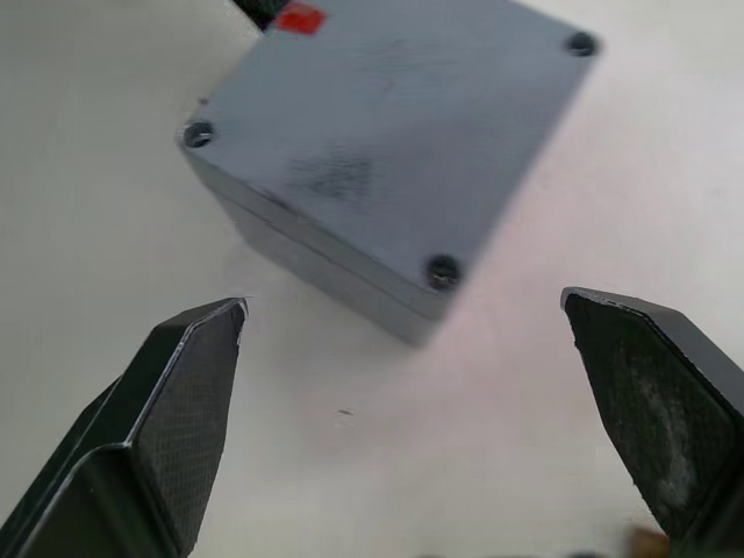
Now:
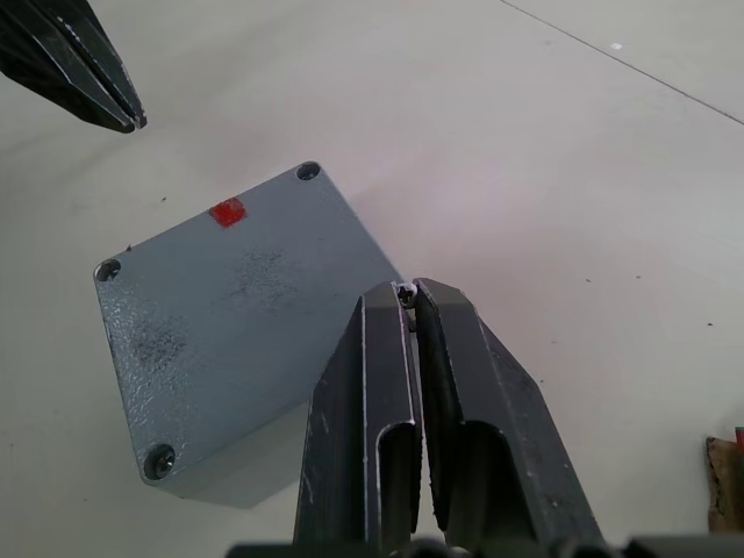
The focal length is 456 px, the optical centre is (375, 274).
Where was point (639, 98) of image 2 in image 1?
out of view
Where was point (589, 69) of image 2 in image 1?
out of view
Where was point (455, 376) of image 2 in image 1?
on the gripper
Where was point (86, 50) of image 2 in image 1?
out of view
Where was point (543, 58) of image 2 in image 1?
out of view
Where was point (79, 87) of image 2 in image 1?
out of view
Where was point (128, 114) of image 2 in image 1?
out of view
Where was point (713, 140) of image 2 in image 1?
out of view
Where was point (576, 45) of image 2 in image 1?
out of view
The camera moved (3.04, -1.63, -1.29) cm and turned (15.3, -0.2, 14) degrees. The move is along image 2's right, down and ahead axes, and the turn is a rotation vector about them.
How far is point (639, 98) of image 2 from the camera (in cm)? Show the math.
Match in image 1: out of view, so can't triangulate
Depth by eye ≈ 22.8 cm
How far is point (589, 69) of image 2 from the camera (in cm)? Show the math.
Match in image 1: out of view, so can't triangulate
Depth by eye ≈ 24.7 cm
